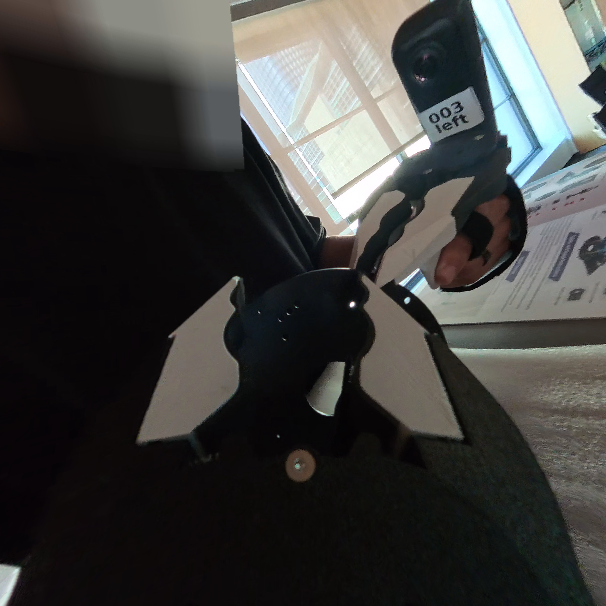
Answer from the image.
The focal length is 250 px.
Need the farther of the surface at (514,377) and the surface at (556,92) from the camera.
The surface at (556,92), by depth.
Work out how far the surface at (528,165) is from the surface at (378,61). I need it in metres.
Around 2.49 metres.
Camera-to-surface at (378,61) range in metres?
About 2.46 metres.
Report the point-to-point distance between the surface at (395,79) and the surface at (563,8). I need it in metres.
roughly 2.35 metres
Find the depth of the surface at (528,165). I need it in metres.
That's 3.37 metres.
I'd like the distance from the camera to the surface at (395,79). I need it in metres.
Approximately 2.59 metres.
